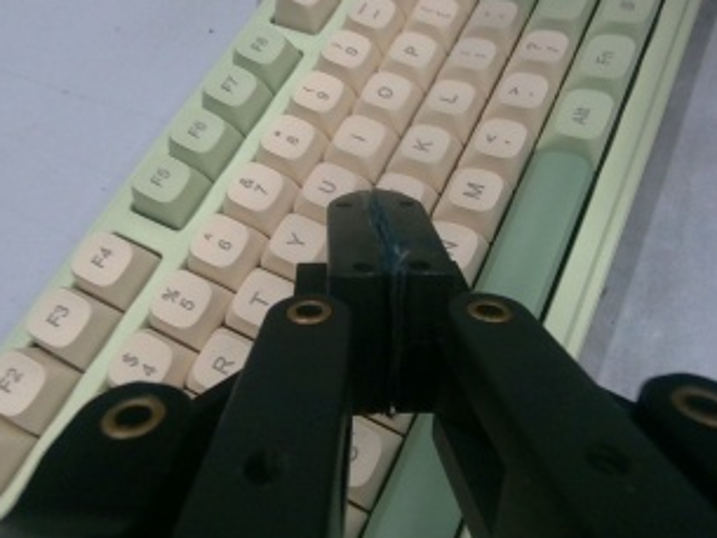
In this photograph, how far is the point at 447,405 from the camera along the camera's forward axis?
0.083 m

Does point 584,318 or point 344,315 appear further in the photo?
point 584,318

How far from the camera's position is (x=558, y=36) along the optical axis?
16.0 cm

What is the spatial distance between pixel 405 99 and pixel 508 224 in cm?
5.2

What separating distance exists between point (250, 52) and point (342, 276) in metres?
0.112

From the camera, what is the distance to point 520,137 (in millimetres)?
145

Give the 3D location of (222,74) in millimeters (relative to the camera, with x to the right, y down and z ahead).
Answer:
(-44, -62, 161)

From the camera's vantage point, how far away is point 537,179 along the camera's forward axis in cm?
14.1

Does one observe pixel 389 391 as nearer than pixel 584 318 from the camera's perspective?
Yes

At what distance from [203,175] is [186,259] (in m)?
0.030

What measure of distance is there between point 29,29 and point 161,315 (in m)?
0.222

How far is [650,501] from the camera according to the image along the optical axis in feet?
0.153

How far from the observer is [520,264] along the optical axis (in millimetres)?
131

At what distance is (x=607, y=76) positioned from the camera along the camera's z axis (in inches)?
5.96

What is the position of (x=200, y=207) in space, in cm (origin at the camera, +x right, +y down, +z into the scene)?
(-4.7, -1.8, 15.2)

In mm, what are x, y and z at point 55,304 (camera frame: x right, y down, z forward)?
(-80, 9, 132)

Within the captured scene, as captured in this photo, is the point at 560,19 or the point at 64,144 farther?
the point at 64,144

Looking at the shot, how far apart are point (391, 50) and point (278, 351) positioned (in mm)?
128

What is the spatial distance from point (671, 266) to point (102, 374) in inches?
6.42

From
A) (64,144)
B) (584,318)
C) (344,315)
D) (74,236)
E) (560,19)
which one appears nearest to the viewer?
(344,315)

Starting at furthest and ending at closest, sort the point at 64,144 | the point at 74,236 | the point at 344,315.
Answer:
the point at 64,144
the point at 74,236
the point at 344,315

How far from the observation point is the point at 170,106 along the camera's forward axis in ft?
0.708

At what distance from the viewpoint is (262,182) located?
146mm
